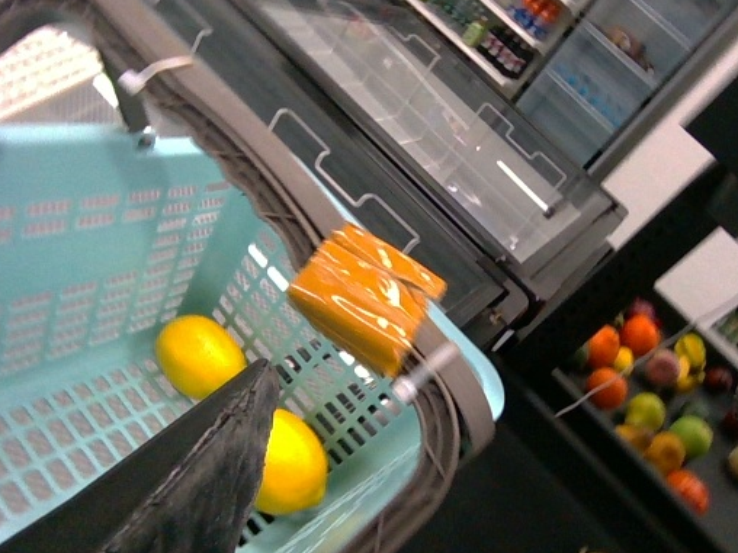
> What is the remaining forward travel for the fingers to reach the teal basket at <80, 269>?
About 25.2 centimeters.
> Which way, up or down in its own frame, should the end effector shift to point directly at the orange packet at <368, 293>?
Go down.
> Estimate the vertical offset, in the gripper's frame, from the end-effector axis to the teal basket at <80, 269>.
You'd move 12.7 centimeters down.
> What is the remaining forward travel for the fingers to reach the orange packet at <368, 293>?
About 9.4 centimeters.
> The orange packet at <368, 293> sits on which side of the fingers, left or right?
Should be left.
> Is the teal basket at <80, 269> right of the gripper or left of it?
The teal basket at <80, 269>? left.
